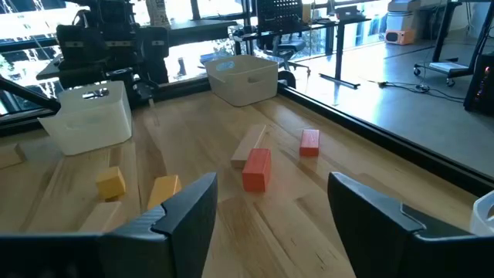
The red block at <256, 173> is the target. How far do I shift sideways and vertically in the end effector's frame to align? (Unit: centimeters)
0.5 left, then 9.8 down
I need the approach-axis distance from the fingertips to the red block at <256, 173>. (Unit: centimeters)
19.0
